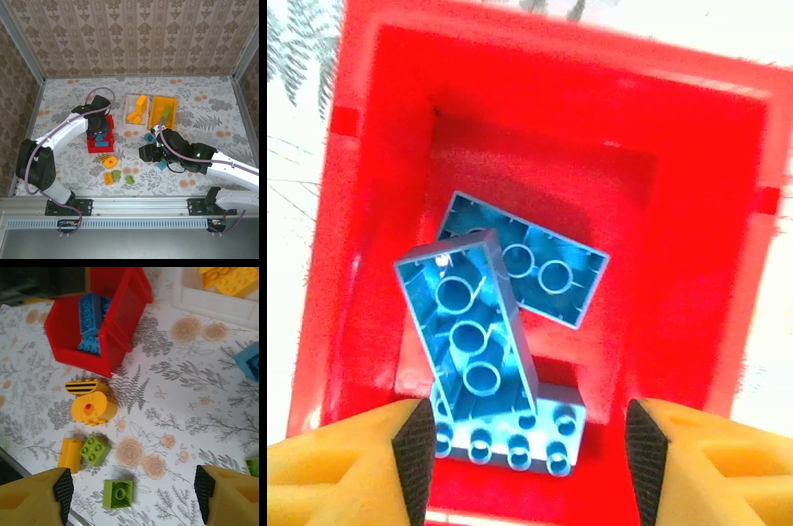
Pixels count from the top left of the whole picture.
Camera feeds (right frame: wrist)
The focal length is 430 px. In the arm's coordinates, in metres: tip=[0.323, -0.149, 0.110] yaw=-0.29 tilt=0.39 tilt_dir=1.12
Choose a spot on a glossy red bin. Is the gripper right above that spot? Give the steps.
Glossy red bin: pixel (377, 164)
Spot straight below the gripper: (519, 353)
Offset right in the picture ≈ -0.040 m
Offset up in the picture ≈ 0.061 m
Picture right, in the arm's axes = (cos(yaw), sin(yaw)) = (cos(-0.29), sin(-0.29)) = (0.958, -0.286)
Picture up, in the arm's axes = (-sin(yaw), cos(yaw)) = (0.286, 0.958)
Move = offset right × picture right + offset up × picture up = -0.040 × (0.958, -0.286) + 0.061 × (0.286, 0.958) = (-0.021, 0.070) m
New position = tip + move = (0.323, -0.149) + (-0.021, 0.070) = (0.302, -0.079) m
Length of the move = √((-0.021)² + 0.070²) = 0.073 m
Lined up (within 0.02 m)? 0.073 ≥ 0.02, so no
